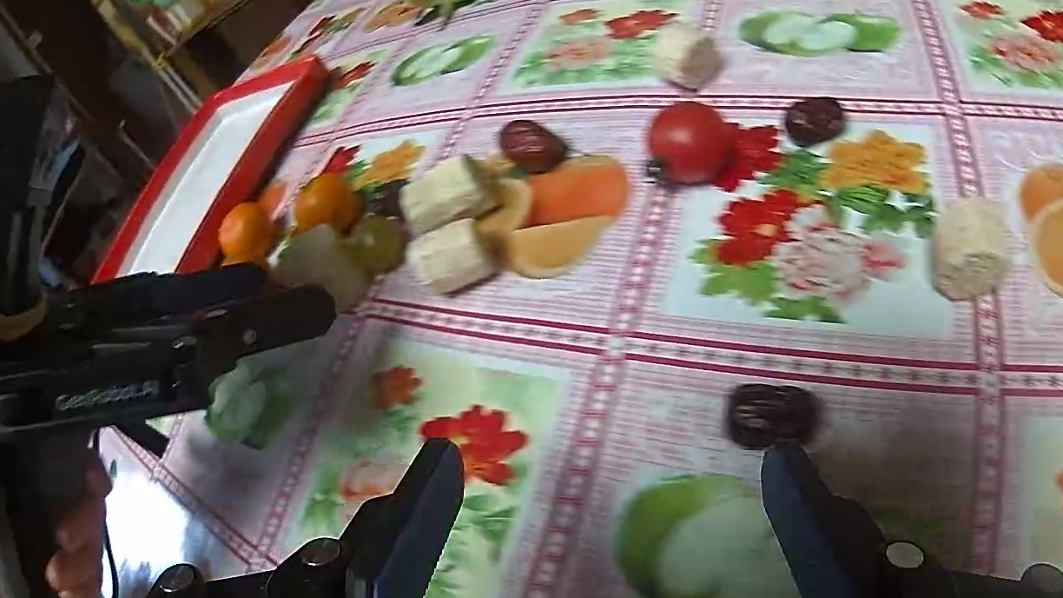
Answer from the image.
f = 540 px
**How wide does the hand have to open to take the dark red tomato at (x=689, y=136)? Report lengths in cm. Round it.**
3 centimeters or so.

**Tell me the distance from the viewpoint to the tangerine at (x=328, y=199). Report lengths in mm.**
Depth: 239 millimeters.

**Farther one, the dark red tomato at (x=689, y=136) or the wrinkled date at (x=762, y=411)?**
It's the dark red tomato.

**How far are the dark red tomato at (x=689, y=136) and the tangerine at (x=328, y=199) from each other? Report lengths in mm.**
Straight line: 178 millimeters.

